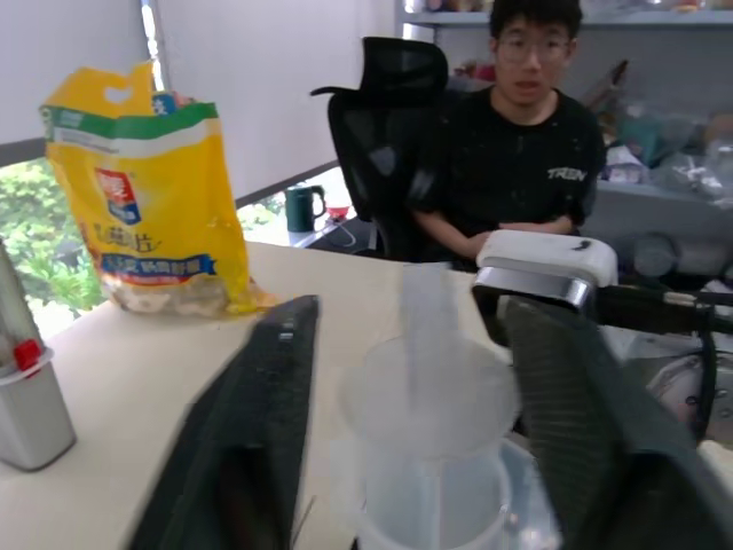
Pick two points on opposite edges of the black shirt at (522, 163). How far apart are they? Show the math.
Actual size ~ 39.7 cm
Opposite edges: (420, 162), (604, 165)
Size in the image = sqrt((604 - 420)**2 + (165 - 162)**2) = 184 px
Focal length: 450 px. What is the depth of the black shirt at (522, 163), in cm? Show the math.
Depth = focal length * actual size / size in the image = 450 * 39.7 / 184 = 97.1 cm
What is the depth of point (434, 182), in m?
1.005
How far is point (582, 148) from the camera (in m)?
0.947
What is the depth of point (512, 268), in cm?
16.0
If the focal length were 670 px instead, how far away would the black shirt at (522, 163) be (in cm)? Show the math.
Depth = focal length * actual size / size in the image = 670 * 39.7 / 184 = 144.6 cm
